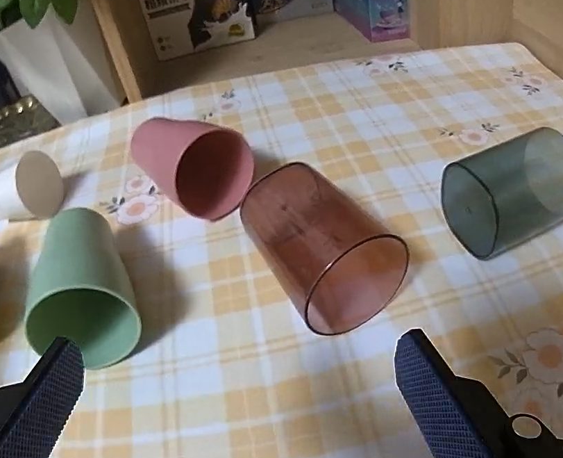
Give me the depth of the surface at [196, 236]. Measure in centimeters. Answer: 32.3 centimeters
Give me the depth of the surface at [9, 444]. Measure in centimeters. Answer: 6.5 centimeters
Give me the depth of the surface at [17, 165]. Measure in centimeters. Answer: 32.7 centimeters
Give me the depth of the surface at [123, 314]. Measure in centimeters. Answer: 25.9 centimeters
Give me the depth of the surface at [130, 93]. Measure in centimeters. Answer: 48.9 centimeters
